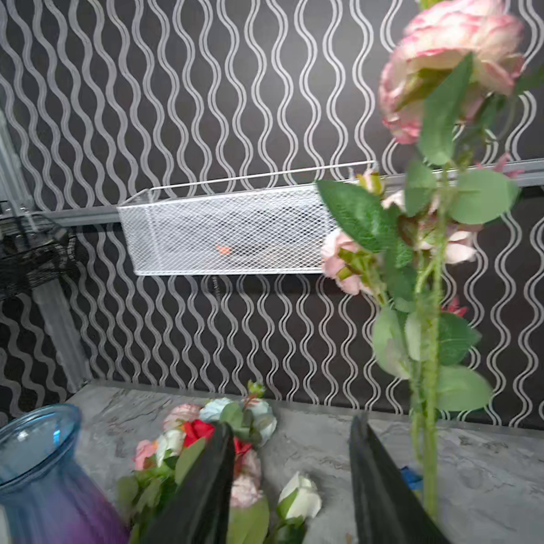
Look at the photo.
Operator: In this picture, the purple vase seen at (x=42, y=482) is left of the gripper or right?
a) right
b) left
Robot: b
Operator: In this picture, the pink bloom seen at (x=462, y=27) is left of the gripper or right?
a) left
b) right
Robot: b
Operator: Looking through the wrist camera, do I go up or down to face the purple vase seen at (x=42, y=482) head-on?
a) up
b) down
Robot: b
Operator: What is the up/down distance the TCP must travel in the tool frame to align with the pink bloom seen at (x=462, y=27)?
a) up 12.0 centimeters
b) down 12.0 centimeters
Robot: a
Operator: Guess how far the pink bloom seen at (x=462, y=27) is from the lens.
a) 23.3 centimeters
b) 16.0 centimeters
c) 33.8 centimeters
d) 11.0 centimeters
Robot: b
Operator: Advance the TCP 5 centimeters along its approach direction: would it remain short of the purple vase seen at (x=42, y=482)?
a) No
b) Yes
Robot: b
